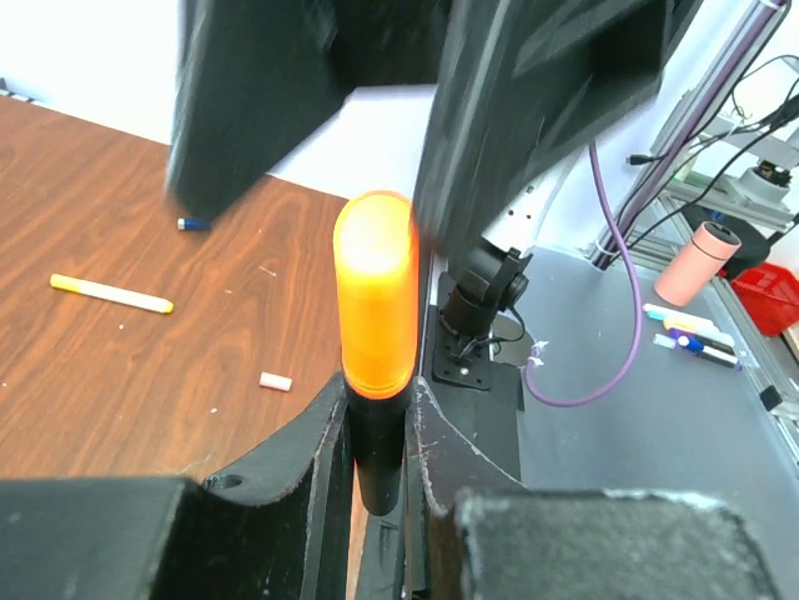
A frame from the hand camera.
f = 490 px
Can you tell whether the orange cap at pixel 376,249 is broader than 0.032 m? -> no
